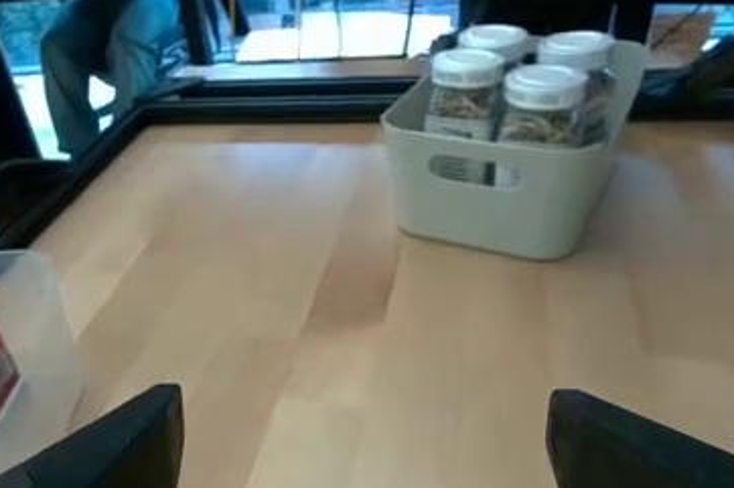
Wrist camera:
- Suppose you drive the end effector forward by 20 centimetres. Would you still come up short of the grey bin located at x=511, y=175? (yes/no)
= Yes
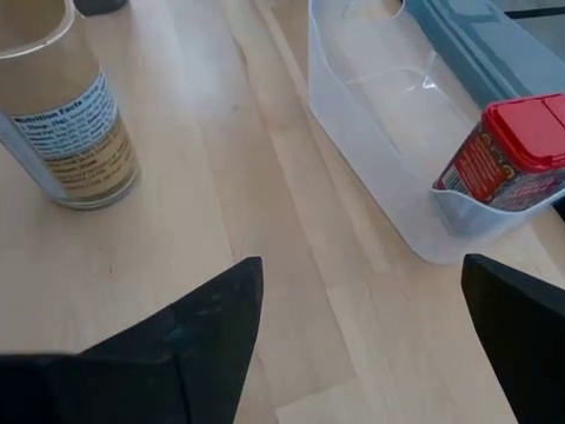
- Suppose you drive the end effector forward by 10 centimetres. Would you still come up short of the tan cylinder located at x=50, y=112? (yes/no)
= No
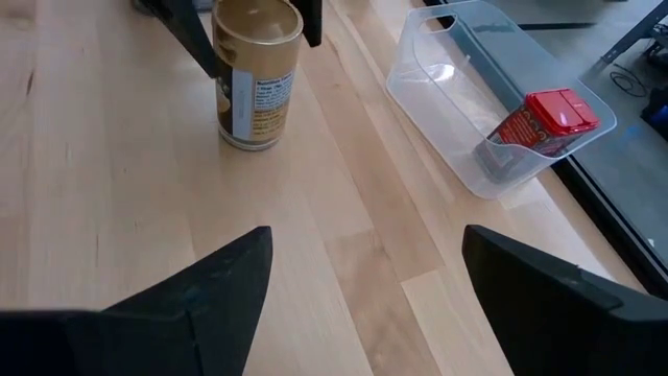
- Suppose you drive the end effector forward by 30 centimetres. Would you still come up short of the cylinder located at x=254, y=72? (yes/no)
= No
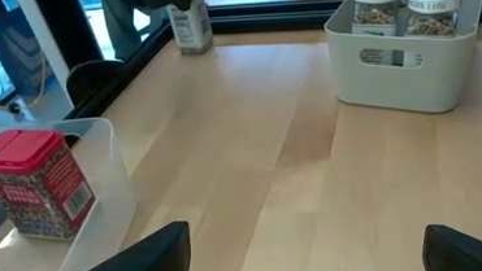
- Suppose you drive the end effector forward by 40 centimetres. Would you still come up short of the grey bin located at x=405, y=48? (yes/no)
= No
